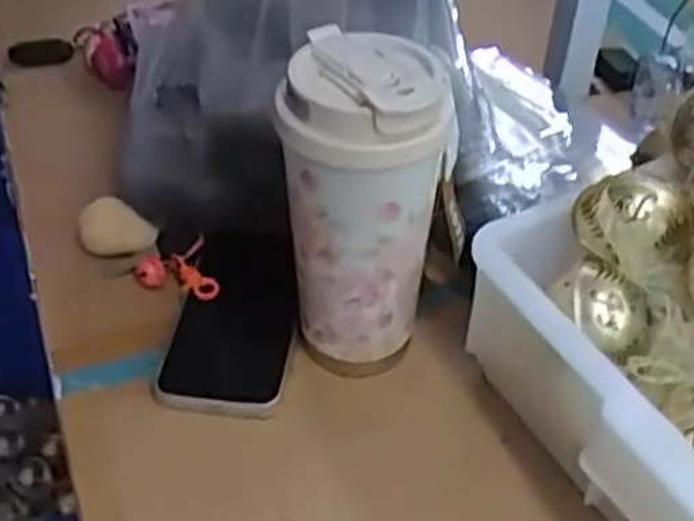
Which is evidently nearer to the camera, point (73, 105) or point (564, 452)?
point (564, 452)

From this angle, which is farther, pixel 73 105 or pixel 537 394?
pixel 73 105

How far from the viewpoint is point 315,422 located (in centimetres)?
51.0

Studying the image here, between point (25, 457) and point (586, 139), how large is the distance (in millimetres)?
831

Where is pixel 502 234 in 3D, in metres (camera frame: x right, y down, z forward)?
(0.083, -0.014, 0.484)

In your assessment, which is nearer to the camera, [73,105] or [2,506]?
[73,105]

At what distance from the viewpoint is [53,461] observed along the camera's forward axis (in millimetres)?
1207

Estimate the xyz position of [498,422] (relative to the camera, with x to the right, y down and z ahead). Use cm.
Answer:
(8.7, 9.4, 52.4)

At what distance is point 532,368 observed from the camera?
473mm

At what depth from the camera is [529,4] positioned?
39.74 inches

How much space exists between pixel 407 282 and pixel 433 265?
2.01 inches

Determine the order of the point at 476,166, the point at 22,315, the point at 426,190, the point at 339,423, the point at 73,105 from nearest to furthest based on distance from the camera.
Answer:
the point at 426,190
the point at 339,423
the point at 476,166
the point at 73,105
the point at 22,315

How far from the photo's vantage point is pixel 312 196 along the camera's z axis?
443 mm

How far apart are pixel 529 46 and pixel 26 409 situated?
0.82 m

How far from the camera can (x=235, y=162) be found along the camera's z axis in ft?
1.86

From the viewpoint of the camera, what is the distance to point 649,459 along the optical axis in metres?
0.38

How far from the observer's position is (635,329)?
0.44m

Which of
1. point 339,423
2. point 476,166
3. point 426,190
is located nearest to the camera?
point 426,190

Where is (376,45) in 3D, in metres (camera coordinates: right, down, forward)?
(0.015, -0.110, 0.466)

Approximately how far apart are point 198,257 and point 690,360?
12.52 inches

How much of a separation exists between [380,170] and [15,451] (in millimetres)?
946

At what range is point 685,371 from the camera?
1.452ft

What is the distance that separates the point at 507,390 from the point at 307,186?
0.550 ft
